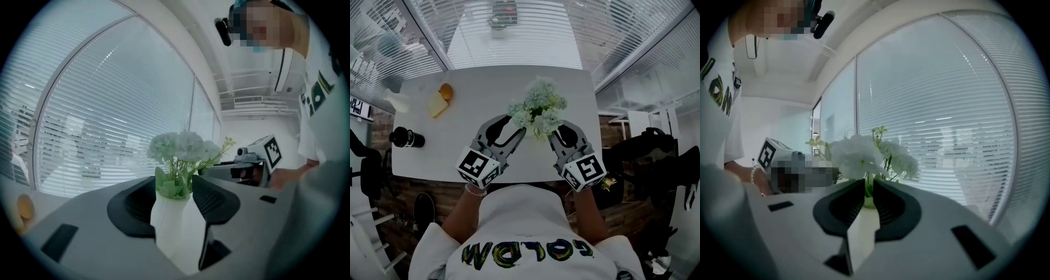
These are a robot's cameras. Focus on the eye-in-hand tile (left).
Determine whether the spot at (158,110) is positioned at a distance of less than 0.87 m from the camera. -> Yep.
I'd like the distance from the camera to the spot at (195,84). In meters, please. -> Around 1.118 m.
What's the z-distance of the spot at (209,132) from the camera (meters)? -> Around 1.604 m.
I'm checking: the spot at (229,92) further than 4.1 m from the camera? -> Nope.
